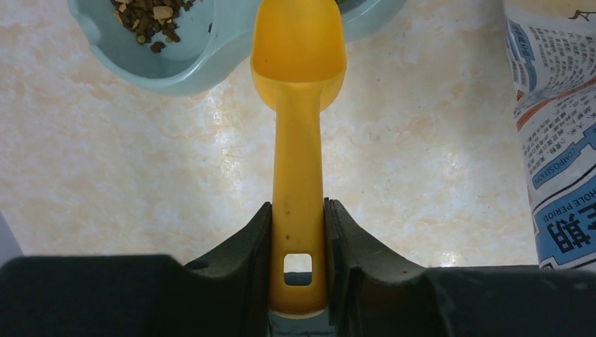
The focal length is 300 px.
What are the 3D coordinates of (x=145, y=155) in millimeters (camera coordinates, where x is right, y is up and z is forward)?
(-185, 15, 353)

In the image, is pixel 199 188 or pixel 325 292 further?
pixel 199 188

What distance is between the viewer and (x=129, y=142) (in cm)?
35.0

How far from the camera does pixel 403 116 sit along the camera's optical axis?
0.997 ft

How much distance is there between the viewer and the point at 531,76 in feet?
0.739

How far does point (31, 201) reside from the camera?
39.8 centimetres

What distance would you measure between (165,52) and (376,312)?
12.86 inches

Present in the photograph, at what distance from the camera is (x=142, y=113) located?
335mm

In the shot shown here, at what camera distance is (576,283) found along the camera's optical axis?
33mm

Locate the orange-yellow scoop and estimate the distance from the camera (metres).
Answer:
[298, 49], 0.179 metres

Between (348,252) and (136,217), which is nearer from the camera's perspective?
(348,252)

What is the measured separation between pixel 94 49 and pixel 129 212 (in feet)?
0.673

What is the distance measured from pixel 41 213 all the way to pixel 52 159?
8.8cm

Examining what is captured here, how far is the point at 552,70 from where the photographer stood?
0.200m

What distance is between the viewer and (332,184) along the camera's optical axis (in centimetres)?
33.9

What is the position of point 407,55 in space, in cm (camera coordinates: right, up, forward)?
(9.8, 10.6, 28.3)

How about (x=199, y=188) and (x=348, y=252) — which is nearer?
(x=348, y=252)

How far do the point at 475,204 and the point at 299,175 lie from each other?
0.275 m
